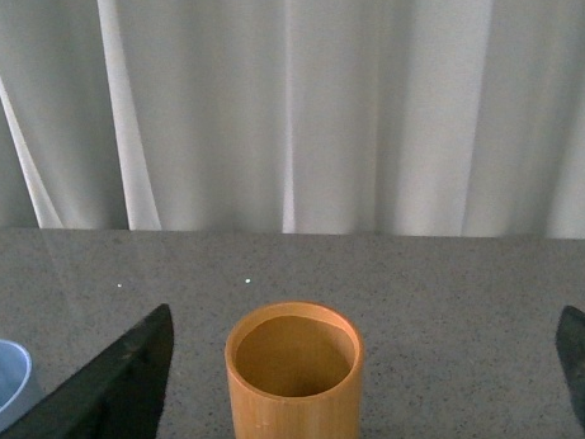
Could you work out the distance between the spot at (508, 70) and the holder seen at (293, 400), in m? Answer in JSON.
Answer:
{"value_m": 0.422}
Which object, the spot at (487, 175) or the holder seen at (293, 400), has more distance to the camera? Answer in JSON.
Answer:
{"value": "spot at (487, 175)"}
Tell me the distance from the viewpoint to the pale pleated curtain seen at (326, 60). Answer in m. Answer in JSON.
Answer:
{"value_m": 0.530}
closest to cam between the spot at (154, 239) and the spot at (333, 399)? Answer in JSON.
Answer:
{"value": "spot at (333, 399)"}
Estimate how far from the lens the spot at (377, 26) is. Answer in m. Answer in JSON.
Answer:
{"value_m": 0.527}
